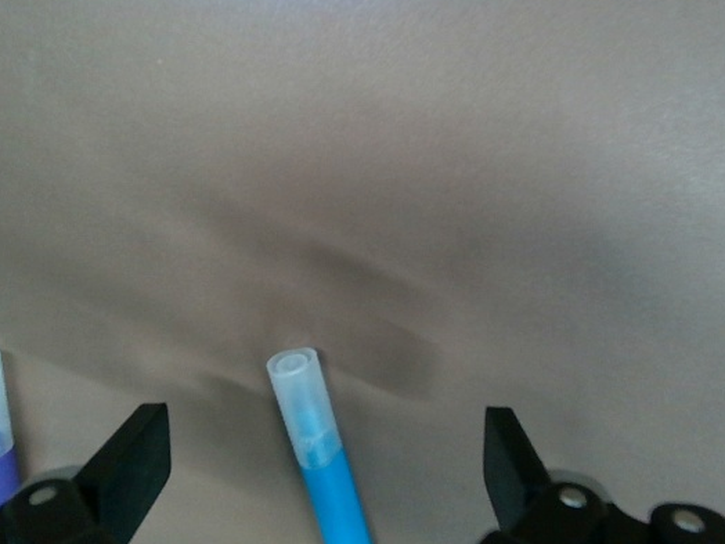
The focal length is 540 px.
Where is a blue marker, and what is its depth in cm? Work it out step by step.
Position in the image: (296, 374)
Edges: (299, 461), (342, 448)
Apparent size = sqrt((342 - 299)^2 + (461 - 448)^2) = 45 px
Actual size ≈ 1.4 cm
Distance from the camera = focal length * actual size / apparent size = 540 * 1.4 / 45 = 16.8 cm
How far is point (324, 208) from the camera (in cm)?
15.1
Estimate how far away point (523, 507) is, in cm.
11.2
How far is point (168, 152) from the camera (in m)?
0.148
